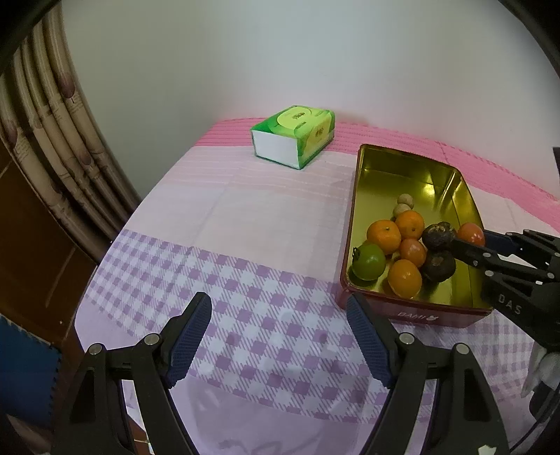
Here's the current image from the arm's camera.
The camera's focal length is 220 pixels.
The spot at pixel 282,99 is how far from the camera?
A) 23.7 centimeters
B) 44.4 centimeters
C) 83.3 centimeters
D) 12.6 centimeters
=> B
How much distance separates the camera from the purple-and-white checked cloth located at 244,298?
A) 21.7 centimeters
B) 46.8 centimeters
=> A
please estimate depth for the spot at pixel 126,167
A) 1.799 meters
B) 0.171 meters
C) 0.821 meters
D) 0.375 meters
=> C
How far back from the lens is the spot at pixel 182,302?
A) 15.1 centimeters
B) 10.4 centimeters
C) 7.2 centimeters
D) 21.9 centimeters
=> D
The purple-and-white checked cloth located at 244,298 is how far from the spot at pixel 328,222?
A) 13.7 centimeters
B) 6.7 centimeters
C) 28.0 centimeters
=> A
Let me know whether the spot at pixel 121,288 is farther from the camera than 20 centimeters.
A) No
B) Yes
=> B
